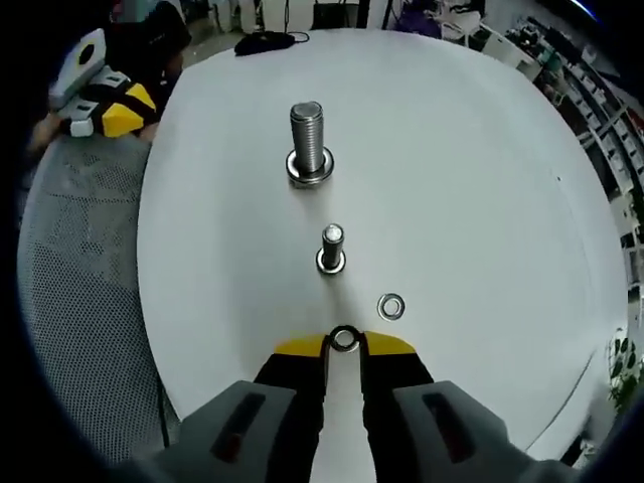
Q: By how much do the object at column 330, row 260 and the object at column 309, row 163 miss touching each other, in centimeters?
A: 4.5
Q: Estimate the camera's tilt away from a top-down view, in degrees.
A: 17
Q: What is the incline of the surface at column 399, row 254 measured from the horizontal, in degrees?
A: 0
